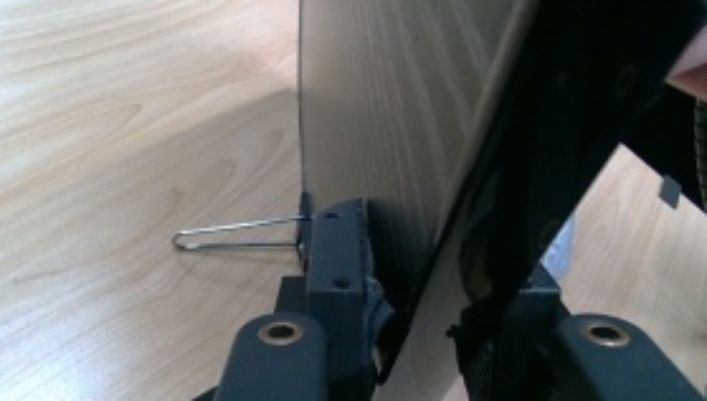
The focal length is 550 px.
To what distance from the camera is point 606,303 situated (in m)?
0.41

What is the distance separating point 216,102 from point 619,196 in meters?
0.37

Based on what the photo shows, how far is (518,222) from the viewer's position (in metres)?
0.07

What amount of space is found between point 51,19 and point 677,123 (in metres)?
0.62

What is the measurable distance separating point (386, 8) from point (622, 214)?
1.491 feet

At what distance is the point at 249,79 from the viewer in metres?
0.40

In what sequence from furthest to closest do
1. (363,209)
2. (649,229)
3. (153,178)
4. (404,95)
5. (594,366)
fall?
1. (649,229)
2. (153,178)
3. (363,209)
4. (404,95)
5. (594,366)

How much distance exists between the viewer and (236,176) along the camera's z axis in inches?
13.36

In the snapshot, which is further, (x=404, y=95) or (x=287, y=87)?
(x=287, y=87)

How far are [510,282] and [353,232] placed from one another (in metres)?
0.04

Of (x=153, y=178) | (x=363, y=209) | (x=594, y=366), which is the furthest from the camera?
(x=153, y=178)

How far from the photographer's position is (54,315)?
0.805 feet

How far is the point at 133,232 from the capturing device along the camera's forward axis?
0.942 feet

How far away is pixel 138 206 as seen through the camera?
0.30 meters

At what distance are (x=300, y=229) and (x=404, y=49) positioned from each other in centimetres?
24.1

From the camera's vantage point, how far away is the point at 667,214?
0.53m

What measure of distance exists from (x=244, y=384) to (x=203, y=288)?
230 mm

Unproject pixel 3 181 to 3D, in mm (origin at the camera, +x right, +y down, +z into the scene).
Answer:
(-175, -9, 275)

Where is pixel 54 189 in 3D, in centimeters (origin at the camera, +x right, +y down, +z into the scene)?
(-15.5, -0.6, 28.4)

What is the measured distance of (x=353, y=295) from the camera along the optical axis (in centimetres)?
8.2

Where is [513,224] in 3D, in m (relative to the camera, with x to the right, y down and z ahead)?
(0.019, 0.003, 0.066)

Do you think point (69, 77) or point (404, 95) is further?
point (69, 77)

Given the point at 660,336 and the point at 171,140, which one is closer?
the point at 171,140
